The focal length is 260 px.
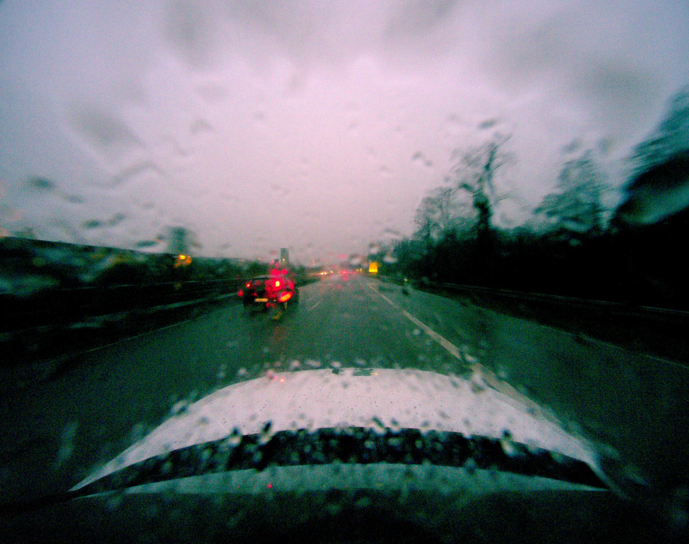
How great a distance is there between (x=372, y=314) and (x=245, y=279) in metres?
4.56

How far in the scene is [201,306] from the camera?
10.5 metres

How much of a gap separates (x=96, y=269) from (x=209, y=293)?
59.9ft

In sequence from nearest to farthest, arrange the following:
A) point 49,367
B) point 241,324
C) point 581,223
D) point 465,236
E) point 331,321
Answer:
point 49,367 < point 331,321 < point 241,324 < point 581,223 < point 465,236

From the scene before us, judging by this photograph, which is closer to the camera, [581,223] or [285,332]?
[285,332]

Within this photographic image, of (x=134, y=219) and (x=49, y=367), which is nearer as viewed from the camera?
(x=49, y=367)

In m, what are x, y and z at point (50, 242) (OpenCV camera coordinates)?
(-39.01, -3.59, 33.60)

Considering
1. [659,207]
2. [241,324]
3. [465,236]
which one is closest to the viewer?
[241,324]

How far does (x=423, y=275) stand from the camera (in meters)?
39.9

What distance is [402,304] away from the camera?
1138cm

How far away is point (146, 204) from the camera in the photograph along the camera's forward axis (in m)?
9.62

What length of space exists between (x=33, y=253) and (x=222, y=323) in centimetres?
4246

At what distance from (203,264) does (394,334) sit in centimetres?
829

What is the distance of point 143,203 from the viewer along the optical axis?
31.4 ft

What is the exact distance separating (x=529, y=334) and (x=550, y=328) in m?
1.40

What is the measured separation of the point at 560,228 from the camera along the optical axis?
47.7 metres

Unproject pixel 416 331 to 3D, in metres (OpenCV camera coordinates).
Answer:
(1.70, 1.51, 6.49)

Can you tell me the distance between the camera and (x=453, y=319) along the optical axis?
26.6 feet

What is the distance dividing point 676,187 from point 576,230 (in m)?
25.0

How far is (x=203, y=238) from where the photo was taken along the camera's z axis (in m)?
10.4

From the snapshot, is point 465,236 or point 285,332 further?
point 465,236

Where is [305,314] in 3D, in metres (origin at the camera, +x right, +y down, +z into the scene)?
(-1.56, 1.56, 9.23)

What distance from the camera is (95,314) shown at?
642cm
